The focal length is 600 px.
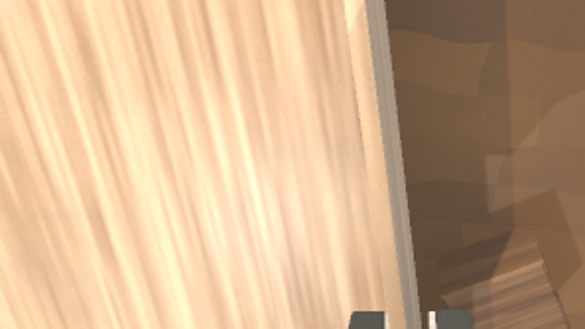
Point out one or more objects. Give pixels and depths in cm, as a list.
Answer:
- block (505,294): 16.9 cm
- bin (77,140): 19.6 cm

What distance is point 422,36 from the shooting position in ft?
0.547

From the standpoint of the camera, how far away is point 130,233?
0.206 meters

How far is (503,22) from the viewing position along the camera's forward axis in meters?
0.161

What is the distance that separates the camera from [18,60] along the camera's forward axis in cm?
18.8

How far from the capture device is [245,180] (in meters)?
0.192

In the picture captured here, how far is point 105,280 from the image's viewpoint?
21.6 centimetres

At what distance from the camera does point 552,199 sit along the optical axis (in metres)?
0.180
